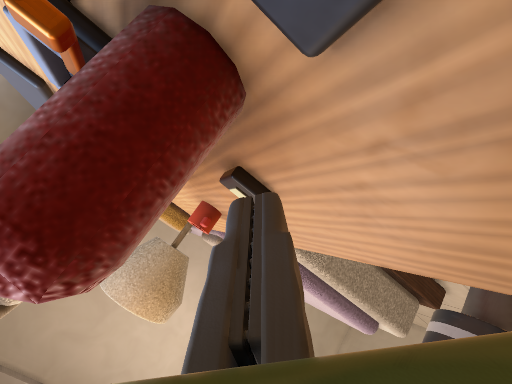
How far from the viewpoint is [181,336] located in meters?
3.645

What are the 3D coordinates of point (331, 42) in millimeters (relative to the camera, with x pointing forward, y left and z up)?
(98, -26, 52)

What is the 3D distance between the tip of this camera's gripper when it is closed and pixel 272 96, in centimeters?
5.8

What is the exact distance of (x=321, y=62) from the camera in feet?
0.394

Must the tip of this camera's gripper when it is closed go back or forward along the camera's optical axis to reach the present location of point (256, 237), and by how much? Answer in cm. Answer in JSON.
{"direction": "back", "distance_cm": 5.0}

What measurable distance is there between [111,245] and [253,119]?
0.382 ft

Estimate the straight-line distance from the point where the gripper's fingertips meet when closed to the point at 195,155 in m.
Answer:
0.043

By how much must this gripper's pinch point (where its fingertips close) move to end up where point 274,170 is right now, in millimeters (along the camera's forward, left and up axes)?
(98, -14, 21)

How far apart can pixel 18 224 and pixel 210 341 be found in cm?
9.6

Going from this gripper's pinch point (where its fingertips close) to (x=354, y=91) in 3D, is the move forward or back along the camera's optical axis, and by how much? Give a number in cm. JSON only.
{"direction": "back", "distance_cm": 2.3}

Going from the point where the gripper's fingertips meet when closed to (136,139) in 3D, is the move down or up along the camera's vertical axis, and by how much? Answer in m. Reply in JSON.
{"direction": "up", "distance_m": 0.026}

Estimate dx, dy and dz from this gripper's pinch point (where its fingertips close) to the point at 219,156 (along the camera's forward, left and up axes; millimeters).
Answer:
(149, 40, 39)

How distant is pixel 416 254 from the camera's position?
0.738ft

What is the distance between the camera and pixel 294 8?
3.65 inches

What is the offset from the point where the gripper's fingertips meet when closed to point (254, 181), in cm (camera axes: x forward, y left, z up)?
(13.8, 0.3, 1.3)

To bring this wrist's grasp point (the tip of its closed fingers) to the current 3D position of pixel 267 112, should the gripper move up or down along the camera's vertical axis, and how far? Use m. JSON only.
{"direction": "up", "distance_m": 0.052}

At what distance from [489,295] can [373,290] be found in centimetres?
188.3

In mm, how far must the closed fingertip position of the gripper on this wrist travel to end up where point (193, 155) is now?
43

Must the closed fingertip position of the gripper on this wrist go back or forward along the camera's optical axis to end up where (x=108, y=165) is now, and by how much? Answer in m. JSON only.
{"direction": "back", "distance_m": 0.023}

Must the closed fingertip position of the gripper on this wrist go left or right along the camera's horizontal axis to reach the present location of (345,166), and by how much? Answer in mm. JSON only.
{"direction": "right", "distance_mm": 54}
